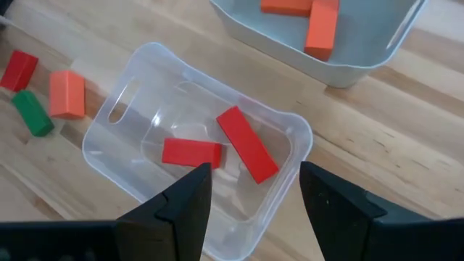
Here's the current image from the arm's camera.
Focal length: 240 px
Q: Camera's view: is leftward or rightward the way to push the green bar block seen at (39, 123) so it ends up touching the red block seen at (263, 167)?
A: rightward
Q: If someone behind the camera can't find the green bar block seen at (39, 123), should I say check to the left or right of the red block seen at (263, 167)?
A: left
